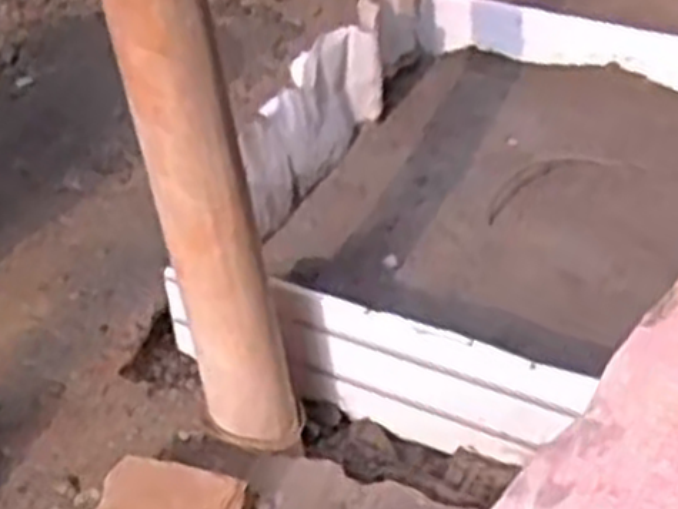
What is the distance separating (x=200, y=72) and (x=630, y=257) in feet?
1.65

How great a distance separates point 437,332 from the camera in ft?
2.73

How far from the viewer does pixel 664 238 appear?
3.365ft

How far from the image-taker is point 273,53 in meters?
1.41

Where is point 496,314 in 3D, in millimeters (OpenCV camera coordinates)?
(136, 52, 955)

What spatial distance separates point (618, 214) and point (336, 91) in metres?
0.31

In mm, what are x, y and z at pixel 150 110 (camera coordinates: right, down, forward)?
(-117, -90, 679)

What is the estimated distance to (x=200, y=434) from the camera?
84.9 centimetres

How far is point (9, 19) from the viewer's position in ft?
5.05

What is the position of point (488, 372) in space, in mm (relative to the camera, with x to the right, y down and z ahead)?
(113, 90, 829)

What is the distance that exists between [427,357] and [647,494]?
1.854 feet

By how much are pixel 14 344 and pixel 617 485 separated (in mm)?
765

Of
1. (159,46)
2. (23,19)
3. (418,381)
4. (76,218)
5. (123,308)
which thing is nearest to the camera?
(159,46)

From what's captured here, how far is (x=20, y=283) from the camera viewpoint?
103.5 centimetres

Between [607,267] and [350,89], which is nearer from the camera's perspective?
[607,267]

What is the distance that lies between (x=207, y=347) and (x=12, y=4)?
3.178 feet

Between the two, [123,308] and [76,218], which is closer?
[123,308]

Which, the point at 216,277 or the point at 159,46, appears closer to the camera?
the point at 159,46

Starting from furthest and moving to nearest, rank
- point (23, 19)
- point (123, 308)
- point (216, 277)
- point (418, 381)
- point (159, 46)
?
point (23, 19) → point (123, 308) → point (418, 381) → point (216, 277) → point (159, 46)

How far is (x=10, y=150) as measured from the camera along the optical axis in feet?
4.02

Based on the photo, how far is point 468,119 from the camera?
1.22m

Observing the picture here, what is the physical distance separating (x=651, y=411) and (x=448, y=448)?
643 millimetres

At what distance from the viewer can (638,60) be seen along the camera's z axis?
3.991 feet
